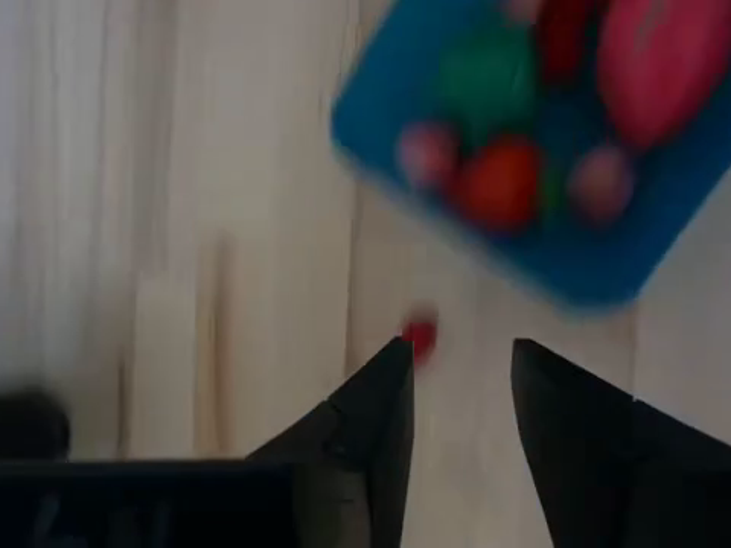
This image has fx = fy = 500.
If you index the photo as a matrix with rows counted from the top, does the pink fruit at column 602, row 181 sit in a later row than the large pink-red fruit at column 669, row 38?
A) no B) yes
Answer:
B
If the robot turns its camera a little to the right, does the large pink-red fruit at column 669, row 38 move toward the middle of the view?
A) yes B) no
Answer:
A
